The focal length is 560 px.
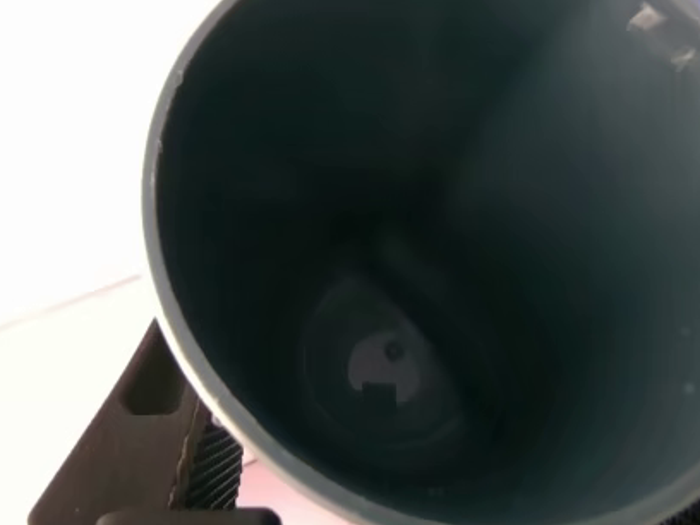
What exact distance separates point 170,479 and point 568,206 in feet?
0.262

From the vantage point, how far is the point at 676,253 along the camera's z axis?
80mm

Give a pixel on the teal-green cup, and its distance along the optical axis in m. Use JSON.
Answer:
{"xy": [627, 306], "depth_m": 0.090}

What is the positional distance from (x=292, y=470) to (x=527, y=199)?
79 millimetres

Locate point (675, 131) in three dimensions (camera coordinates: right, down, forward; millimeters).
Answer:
(46, -19, 77)

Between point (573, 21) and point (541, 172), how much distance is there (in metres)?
0.029

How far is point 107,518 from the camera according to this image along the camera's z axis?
0.215 feet

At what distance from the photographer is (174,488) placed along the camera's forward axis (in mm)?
72

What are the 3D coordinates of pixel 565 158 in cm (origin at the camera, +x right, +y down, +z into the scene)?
(3.8, -1.8, 9.6)

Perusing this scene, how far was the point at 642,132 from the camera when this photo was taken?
0.082 meters

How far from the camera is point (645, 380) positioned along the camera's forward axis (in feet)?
0.257

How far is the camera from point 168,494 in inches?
2.79

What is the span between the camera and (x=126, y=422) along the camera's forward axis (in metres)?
0.078

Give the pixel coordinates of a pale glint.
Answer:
[388, 361]

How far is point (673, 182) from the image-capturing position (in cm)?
8.0
